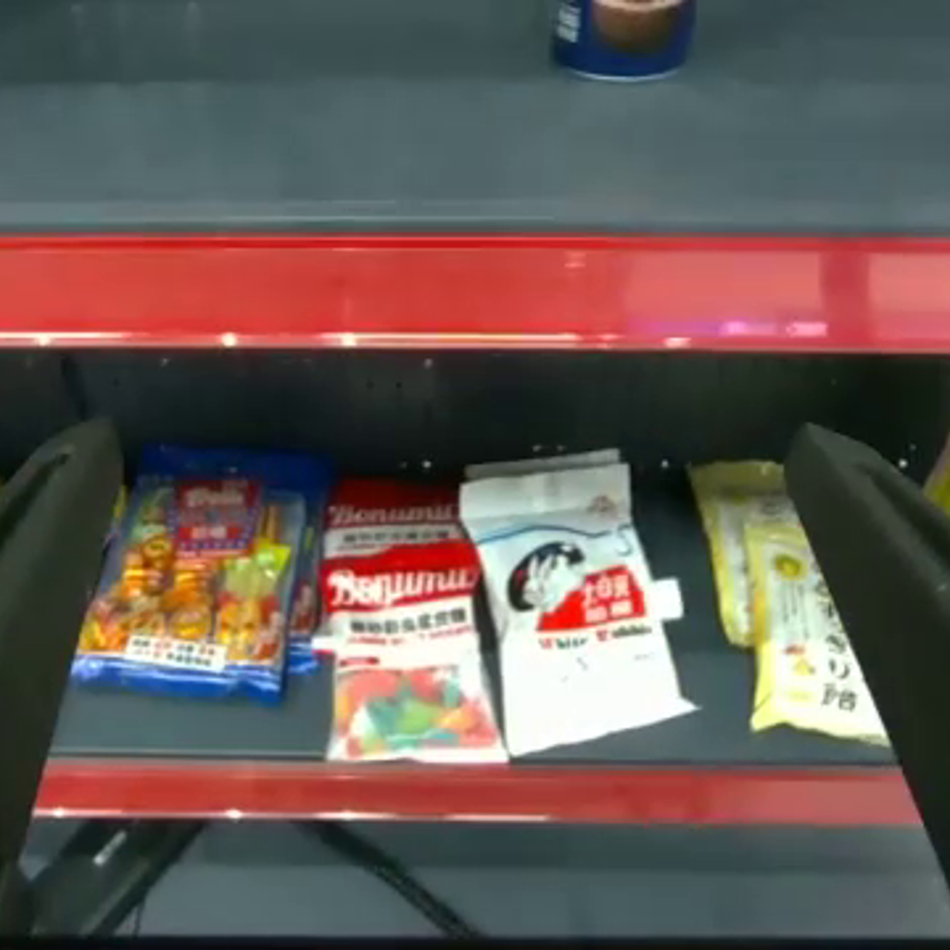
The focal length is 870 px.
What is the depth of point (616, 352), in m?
0.704
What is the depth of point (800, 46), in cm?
43.5
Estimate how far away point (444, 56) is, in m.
0.434
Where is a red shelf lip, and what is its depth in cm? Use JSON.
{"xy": [310, 291], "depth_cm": 31.4}
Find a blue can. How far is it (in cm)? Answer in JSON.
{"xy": [616, 51], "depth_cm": 39.8}
